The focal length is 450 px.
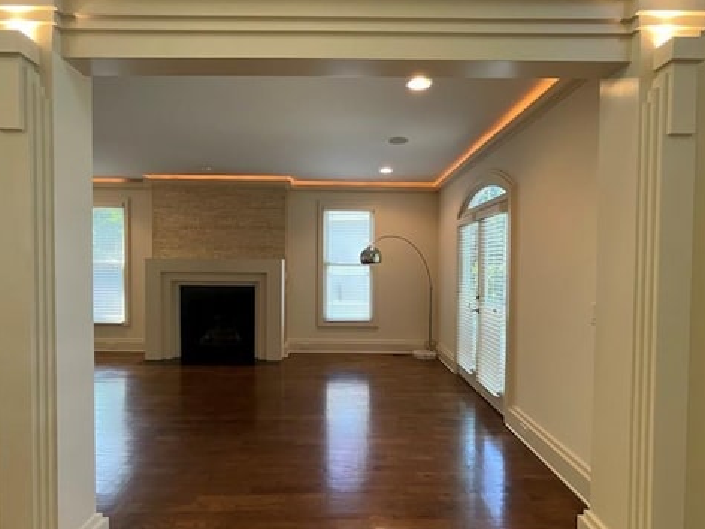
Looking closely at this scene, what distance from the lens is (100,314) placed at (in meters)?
6.76

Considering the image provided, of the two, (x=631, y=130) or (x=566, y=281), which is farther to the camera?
(x=566, y=281)

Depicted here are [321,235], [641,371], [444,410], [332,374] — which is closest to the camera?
[641,371]

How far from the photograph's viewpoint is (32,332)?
1.71 metres

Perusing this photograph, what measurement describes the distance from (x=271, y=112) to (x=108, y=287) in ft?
15.2

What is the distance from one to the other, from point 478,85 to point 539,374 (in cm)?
208

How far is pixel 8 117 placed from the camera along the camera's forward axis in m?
1.68

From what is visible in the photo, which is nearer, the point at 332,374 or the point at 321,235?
the point at 332,374

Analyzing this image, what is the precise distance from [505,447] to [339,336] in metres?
3.82

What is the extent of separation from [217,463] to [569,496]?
7.31ft

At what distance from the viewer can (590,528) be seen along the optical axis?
2.00 meters

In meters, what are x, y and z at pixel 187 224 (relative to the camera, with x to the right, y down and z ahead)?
(-2.37, -0.56, 6.52)

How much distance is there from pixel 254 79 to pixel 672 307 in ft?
8.70

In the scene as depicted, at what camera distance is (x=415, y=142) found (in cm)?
445

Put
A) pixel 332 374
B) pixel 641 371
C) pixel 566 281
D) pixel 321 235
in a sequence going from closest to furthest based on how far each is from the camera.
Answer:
pixel 641 371 < pixel 566 281 < pixel 332 374 < pixel 321 235

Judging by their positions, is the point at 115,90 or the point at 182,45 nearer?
the point at 182,45

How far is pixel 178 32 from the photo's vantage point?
73.6 inches

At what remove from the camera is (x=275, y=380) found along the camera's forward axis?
207 inches

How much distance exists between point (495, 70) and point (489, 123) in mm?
1972

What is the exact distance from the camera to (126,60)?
6.18 feet

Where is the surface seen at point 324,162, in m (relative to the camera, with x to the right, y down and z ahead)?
(-0.32, -1.19, 5.30)

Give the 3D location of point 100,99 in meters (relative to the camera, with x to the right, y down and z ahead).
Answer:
(-1.84, -1.20, 3.34)

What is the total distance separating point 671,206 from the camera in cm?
173
